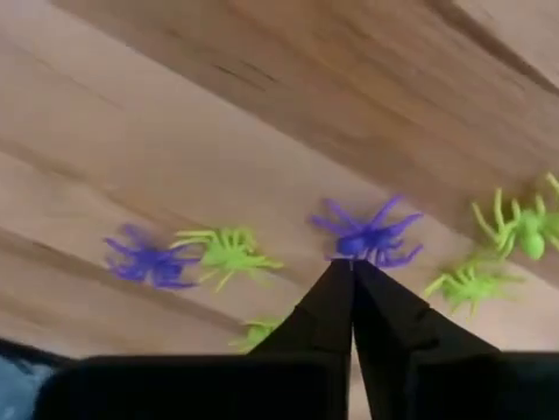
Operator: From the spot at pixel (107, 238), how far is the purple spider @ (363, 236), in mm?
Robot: Approx. 86 mm.
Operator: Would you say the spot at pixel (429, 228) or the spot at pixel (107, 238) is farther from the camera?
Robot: The spot at pixel (107, 238).
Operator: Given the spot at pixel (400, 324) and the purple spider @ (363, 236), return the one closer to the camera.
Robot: The spot at pixel (400, 324).
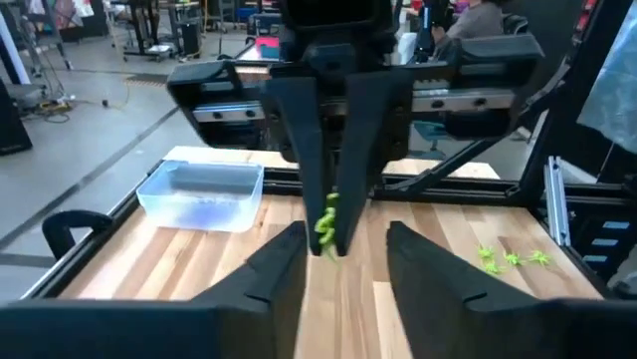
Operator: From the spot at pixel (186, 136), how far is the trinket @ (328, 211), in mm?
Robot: Approx. 3093 mm.
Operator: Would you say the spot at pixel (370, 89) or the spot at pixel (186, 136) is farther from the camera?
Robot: The spot at pixel (186, 136).
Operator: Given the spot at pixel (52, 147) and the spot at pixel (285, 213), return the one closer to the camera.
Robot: The spot at pixel (285, 213).
